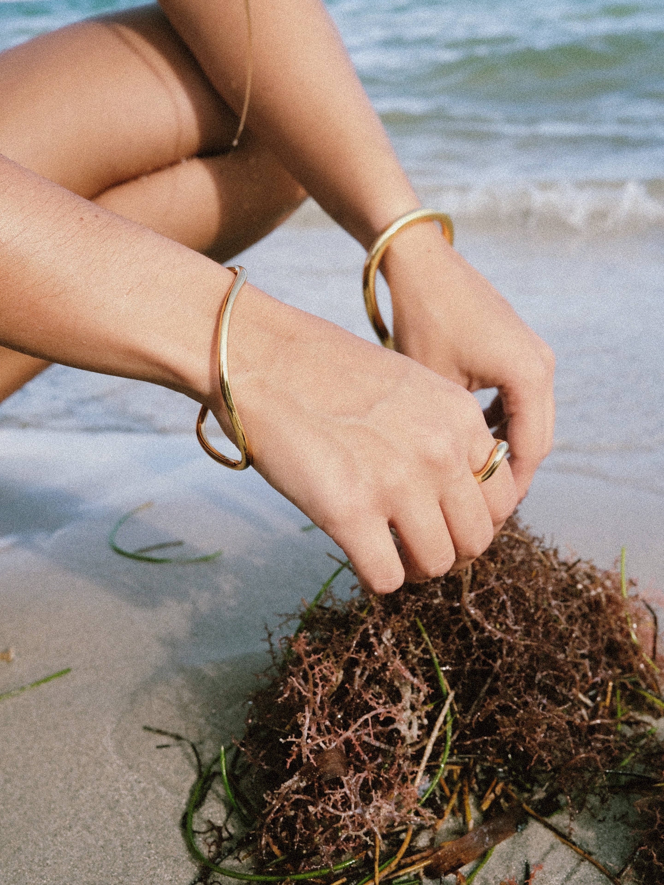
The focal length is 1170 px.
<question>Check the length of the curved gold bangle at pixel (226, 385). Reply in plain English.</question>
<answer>Probably 64 millimetres.</answer>
